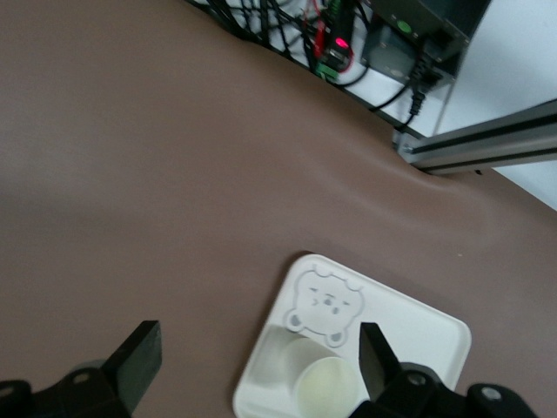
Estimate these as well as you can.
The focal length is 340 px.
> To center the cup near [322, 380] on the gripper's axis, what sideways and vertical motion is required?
5.2 cm to the right; 12.6 cm down.
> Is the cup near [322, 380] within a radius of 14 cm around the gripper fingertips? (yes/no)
No.
